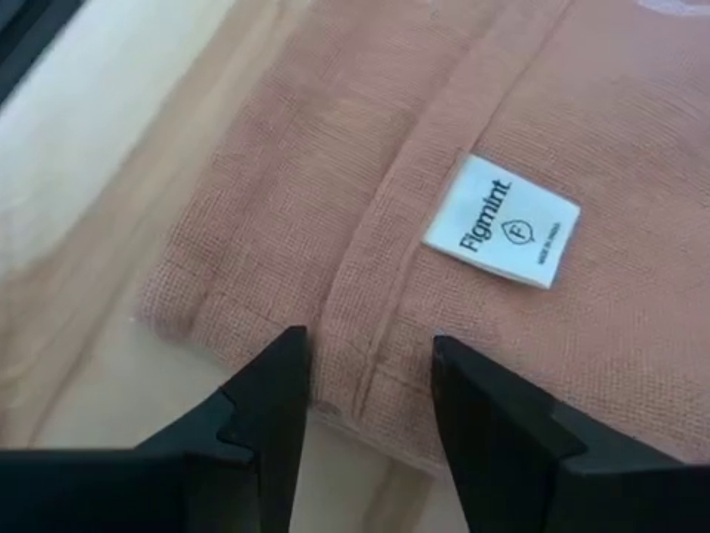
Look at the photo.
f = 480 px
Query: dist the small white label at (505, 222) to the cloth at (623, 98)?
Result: 5.0 cm
